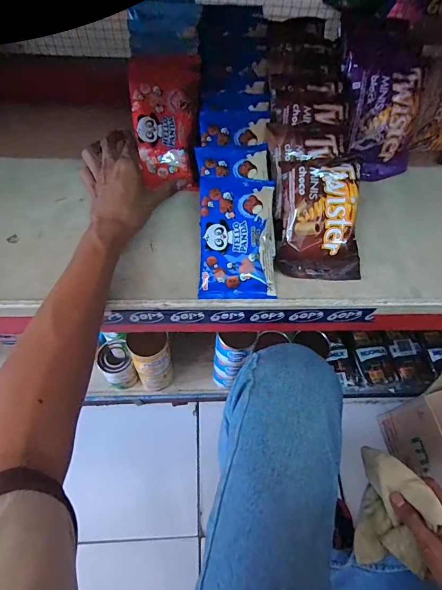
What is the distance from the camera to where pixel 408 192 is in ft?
1.642

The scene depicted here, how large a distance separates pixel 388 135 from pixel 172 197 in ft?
0.998

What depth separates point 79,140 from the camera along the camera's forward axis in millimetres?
559

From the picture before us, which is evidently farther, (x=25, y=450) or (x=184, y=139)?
(x=184, y=139)

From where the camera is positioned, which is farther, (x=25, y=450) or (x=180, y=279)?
(x=180, y=279)

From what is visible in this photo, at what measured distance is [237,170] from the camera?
0.446 metres

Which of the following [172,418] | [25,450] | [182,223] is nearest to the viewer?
[25,450]

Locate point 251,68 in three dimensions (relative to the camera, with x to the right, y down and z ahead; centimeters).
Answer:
(4.2, -31.3, 49.9)

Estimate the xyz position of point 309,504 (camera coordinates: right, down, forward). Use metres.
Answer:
(0.079, 0.189, 0.324)

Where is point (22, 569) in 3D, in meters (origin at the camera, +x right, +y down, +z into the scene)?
(-0.098, 0.135, 0.177)

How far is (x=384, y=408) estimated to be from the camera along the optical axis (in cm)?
84.4

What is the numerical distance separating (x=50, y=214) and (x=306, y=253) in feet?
1.071

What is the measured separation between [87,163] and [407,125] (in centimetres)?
42.5

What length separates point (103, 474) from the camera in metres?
1.252

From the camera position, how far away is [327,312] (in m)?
0.422

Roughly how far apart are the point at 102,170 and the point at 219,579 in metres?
0.448

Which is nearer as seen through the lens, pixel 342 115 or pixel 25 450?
pixel 25 450

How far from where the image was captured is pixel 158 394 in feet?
2.573

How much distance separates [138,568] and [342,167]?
791 mm

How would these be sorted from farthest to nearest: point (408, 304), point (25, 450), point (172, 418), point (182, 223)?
point (172, 418) → point (182, 223) → point (408, 304) → point (25, 450)

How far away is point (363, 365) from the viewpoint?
29.43 inches

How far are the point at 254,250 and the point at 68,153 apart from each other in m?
0.346

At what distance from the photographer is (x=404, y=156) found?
504 millimetres
